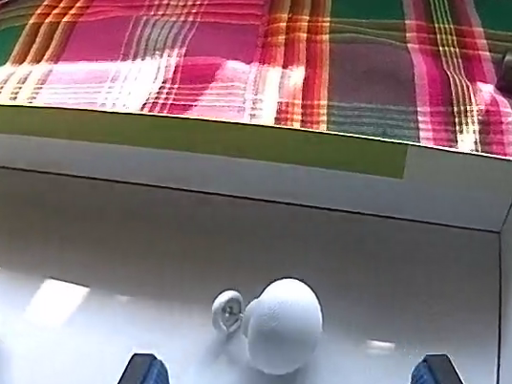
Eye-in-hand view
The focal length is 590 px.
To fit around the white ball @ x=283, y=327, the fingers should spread 20 millimetres.
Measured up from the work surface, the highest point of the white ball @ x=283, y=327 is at 27 millimetres.
